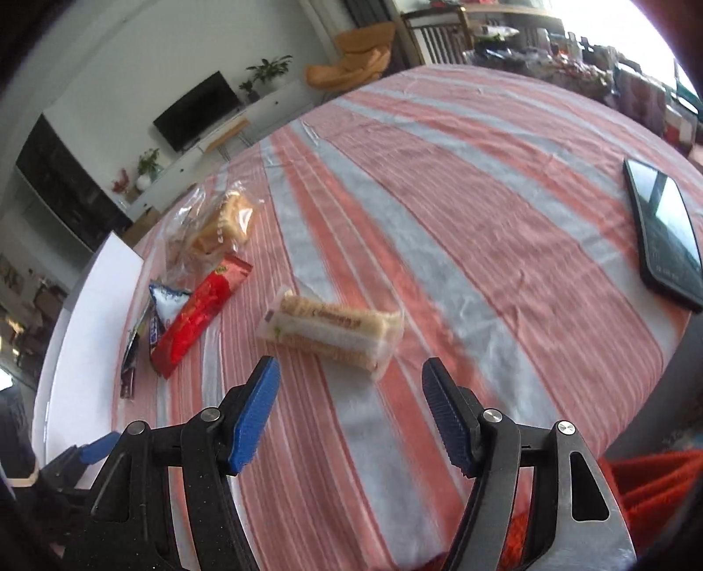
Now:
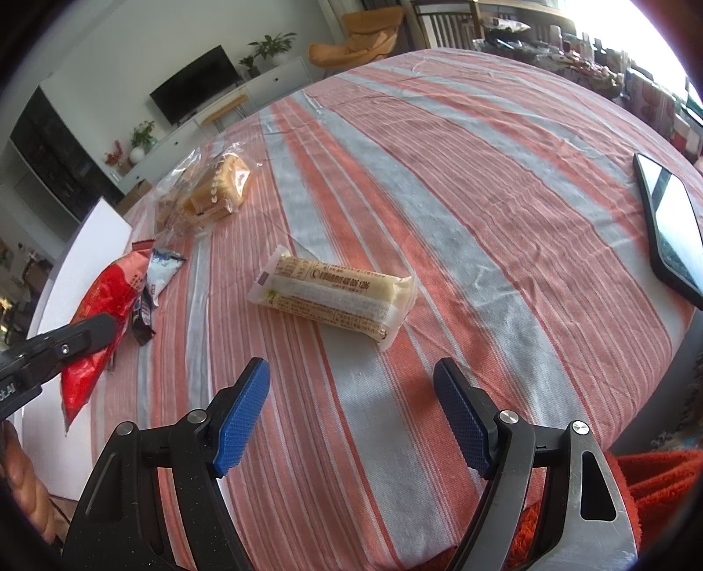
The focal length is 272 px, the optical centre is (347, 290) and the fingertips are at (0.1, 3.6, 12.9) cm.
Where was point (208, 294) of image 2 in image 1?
[220, 329]
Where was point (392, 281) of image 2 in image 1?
[382, 318]
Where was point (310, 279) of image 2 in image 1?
[310, 317]
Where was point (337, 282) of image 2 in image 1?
[333, 320]
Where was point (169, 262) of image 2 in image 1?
[182, 298]
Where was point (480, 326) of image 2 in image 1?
[465, 354]
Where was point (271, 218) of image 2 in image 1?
[275, 255]
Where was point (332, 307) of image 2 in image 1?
[330, 343]
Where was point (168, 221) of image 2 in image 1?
[179, 259]
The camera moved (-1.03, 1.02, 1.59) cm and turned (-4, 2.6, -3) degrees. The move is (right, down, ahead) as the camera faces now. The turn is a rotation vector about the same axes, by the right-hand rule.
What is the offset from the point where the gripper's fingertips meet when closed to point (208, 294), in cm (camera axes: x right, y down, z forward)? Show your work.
In image 1: (220, 329)
Lens distortion: small
Without the rotation = (220, 329) rotated by (4, -2.6, 3) degrees = (204, 303)
Shift in y = 303 - 294 = 9 px, too small to triangulate
Depth by eye ≈ 20.1 cm
Right of the camera ≈ -11.3 cm
Down from the camera ≈ 0.3 cm
From the fingertips = (right, down, depth) - fingertips = (-11.3, 0.3, 20.1) - (0.1, 3.6, 12.9) = (-11.4, -3.3, 7.2) cm
Would the fingertips close on that exact spot? no
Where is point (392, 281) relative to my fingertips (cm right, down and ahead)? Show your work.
In image 1: (382, 318)
Lens distortion: small
Without the rotation = (382, 318) rotated by (4, -2.6, 3) degrees = (368, 300)
Shift in x = 368 - 392 = -24 px
Pixels from centre = 368 - 347 = 21 px
Depth = (focal length * move right - pixels from centre * move ahead) / shift = (272 * (-1.03) - 21 * 1.59) / (-24) = (-280.16 - 33.39) / (-24) = -313.55 / (-24) = 13.1 cm
Right of the camera = (x - centre x) * depth / focal length = (392 - 347) * 13.1 / 272 = 2.2 cm
Down from the camera = (y - centre y) * depth / focal length = (281 - 290) * 13.1 / 272 = -0.4 cm
From the fingertips = (right, down, depth) - fingertips = (2.2, -0.4, 13.1) - (0.1, 3.6, 12.9) = (2.1, -4.0, 0.2) cm
Would the fingertips close on that exact spot? no
